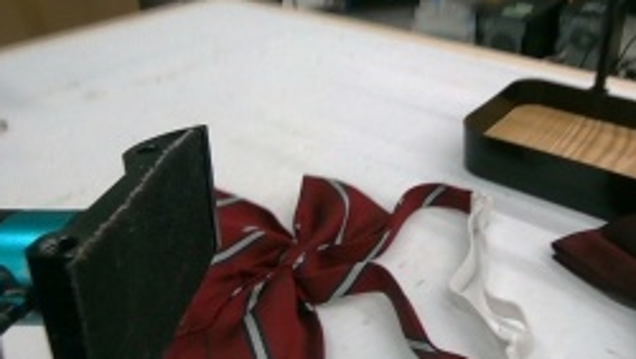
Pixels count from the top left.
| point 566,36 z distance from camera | 167.8 centimetres |
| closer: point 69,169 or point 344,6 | point 69,169 |
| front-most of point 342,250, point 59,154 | point 342,250 |
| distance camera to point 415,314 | 22.4 centimetres |
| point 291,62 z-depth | 51.4 centimetres |
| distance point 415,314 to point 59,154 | 28.3 centimetres |
